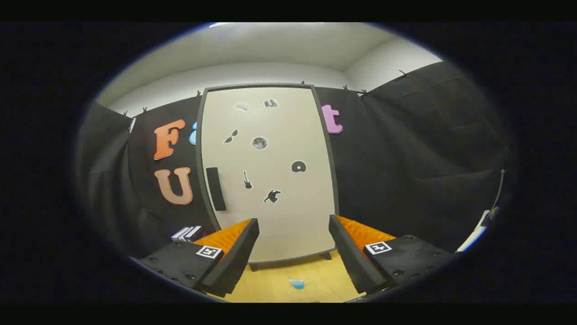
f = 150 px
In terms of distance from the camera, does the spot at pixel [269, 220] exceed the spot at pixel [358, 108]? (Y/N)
N
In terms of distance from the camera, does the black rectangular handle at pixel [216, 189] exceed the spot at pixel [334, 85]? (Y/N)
N
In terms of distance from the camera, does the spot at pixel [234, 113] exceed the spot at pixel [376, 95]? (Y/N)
N
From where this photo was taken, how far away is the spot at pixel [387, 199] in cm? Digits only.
103.9
